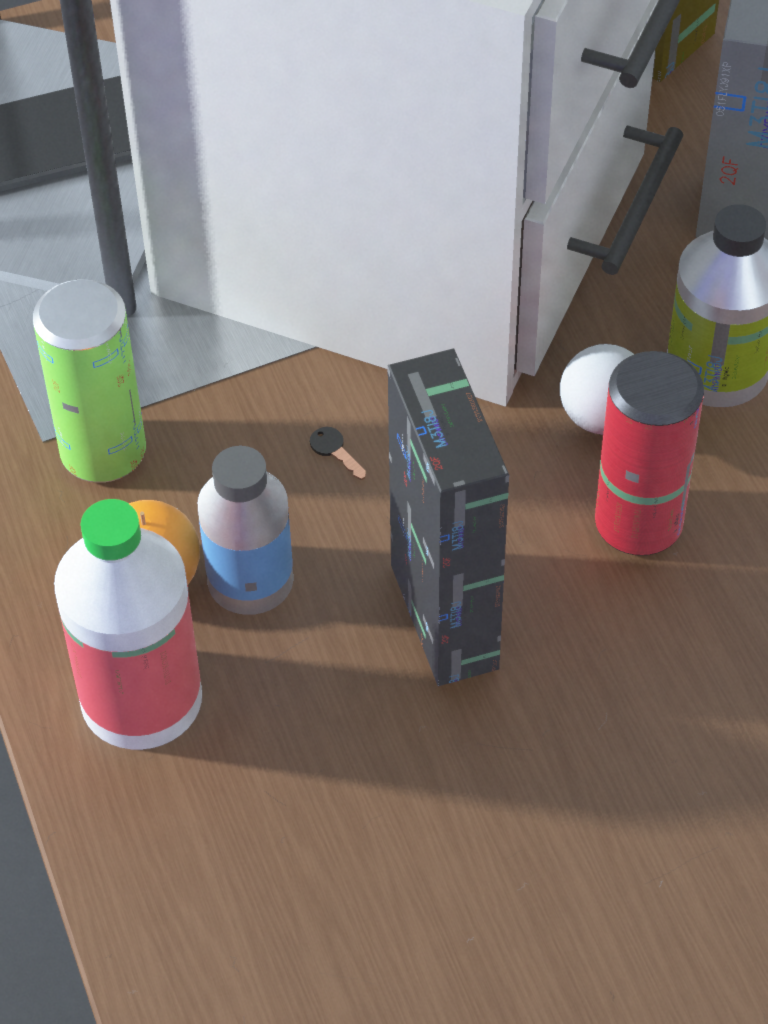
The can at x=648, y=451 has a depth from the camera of 4.3 ft.
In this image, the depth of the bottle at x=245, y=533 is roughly 4.3 ft.
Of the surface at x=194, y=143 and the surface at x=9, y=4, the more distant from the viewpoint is the surface at x=9, y=4.
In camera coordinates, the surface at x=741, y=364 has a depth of 4.7 ft.
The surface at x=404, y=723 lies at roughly 4.4 ft from the camera.
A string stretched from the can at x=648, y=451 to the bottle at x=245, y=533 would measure 0.8 ft.
